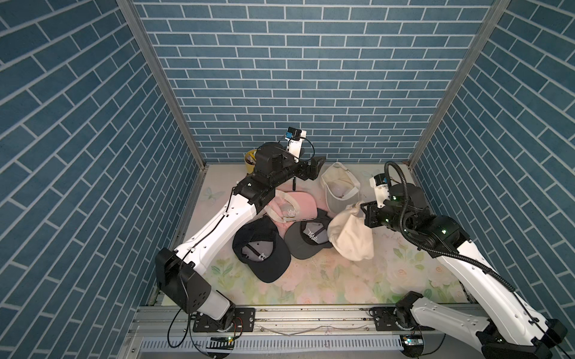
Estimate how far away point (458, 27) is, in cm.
77.2
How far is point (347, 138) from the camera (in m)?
1.135
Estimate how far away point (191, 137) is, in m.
1.098
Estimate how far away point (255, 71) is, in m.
0.886
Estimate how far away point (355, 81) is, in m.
0.912
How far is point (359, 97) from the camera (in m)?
0.967
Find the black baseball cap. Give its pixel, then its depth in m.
(278, 255), 0.879 m
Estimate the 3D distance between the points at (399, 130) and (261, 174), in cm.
85.8
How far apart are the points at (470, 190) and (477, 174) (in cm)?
7.1
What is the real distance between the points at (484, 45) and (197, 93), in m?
1.120
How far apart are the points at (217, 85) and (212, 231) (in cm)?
71.2
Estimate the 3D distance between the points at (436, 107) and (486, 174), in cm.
40.1
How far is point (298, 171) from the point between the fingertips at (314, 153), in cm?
10.7
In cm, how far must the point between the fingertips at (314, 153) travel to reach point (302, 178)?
10.9
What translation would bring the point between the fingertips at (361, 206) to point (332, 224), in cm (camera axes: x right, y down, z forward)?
-8.1, 7.2, 7.1
